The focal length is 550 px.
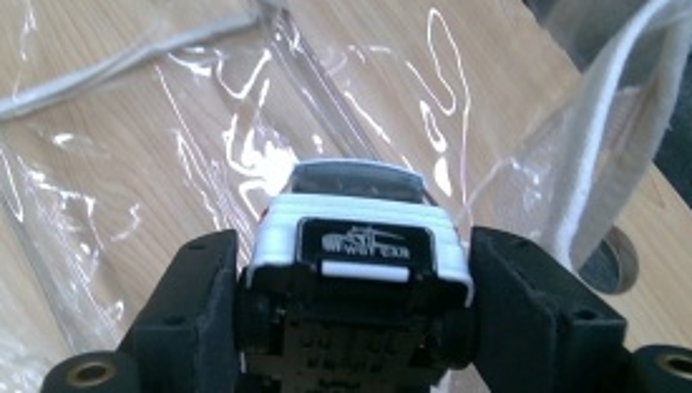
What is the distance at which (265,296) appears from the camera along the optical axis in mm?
91

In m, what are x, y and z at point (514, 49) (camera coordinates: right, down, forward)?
(0.115, -0.101, 0.391)

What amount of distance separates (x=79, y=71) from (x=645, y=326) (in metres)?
0.359

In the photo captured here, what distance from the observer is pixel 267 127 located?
1.038ft

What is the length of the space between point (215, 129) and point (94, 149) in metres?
0.065

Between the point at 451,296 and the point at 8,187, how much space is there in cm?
25.5

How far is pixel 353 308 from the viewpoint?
0.089 meters

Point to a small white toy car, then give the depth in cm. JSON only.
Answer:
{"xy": [358, 296], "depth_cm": 8.8}

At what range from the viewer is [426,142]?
341 millimetres

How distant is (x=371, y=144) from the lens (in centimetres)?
33.0

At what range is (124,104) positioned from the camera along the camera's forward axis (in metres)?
0.298

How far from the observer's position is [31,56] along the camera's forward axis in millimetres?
295

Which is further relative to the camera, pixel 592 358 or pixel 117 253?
pixel 117 253

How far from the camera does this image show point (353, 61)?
1.149 feet

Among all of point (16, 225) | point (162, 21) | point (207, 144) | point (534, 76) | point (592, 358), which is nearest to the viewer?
point (592, 358)

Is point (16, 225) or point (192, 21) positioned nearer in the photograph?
point (16, 225)

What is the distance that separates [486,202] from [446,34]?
123 millimetres

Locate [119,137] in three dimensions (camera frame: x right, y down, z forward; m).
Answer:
(-0.123, -0.032, 0.290)
